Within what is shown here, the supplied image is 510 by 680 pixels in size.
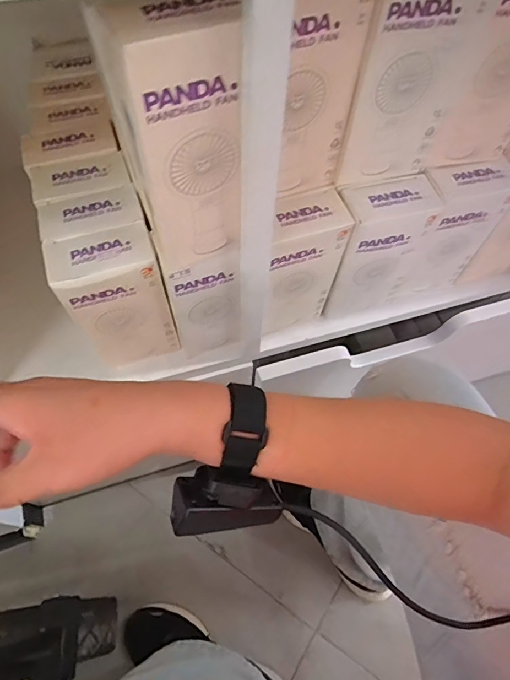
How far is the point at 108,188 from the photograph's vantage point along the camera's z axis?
0.407 metres

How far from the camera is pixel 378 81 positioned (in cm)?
33.9

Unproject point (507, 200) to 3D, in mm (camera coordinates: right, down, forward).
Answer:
(263, -145, 451)

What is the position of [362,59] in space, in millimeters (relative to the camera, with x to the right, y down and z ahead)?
(80, -208, 322)

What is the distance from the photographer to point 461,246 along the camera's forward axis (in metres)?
0.504

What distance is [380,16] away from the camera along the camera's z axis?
29.7 centimetres

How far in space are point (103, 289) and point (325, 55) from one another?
254mm

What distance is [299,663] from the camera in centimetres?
73.8

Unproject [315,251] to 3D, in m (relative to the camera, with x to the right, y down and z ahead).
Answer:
(0.060, -0.087, 0.424)

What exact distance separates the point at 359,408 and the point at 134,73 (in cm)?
24.5

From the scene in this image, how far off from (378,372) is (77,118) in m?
0.407

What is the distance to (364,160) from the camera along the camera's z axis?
0.407 metres

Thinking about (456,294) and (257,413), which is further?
(456,294)

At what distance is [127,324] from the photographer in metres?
0.447

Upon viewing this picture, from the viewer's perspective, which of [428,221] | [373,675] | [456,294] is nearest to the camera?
[428,221]

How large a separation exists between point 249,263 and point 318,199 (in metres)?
0.102

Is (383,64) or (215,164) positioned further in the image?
(383,64)

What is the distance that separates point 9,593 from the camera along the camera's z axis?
2.565 feet

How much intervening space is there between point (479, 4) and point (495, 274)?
375mm

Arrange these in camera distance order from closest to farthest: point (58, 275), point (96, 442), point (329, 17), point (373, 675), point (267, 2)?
point (267, 2) < point (96, 442) < point (329, 17) < point (58, 275) < point (373, 675)

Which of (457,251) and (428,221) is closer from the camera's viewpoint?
(428,221)

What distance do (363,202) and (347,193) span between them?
0.060ft

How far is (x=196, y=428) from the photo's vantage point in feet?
0.862
